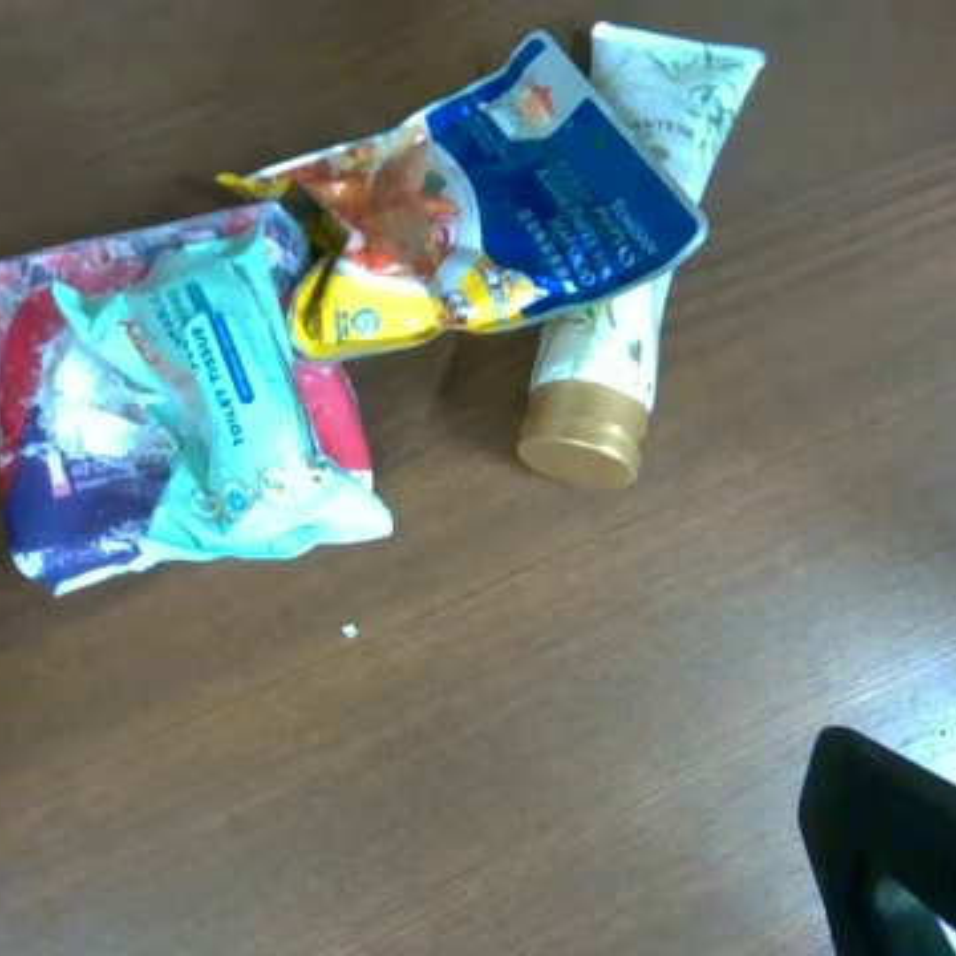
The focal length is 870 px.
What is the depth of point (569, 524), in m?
0.36
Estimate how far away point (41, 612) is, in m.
0.35
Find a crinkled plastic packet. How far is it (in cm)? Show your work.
Location: (503, 208)
Edge pixels: (297, 290), (631, 138)
Apparent span = √((631 - 297)² + (290 - 138)²) = 367 px
Actual span ≈ 14.7 cm
Depth = focal length × actual span / apparent span = 870 × 14.7 / 367 = 34.8 cm
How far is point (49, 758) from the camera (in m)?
0.34
